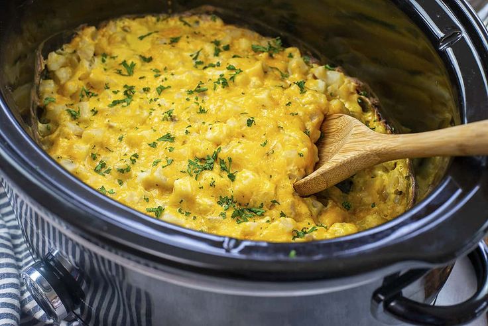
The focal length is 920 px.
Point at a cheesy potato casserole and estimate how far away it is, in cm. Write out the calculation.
Pixel: (211, 129)
Endpoints: (44, 78), (410, 192)
Size in the image = √((410 - 44)² + (192 - 78)²) = 383 px
True size ≈ 25.0 cm
Depth = focal length × true size / size in the image = 920 × 25.0 / 383 = 60.1 cm
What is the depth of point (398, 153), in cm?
52.3
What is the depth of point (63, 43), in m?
0.650
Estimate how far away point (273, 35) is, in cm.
69.8
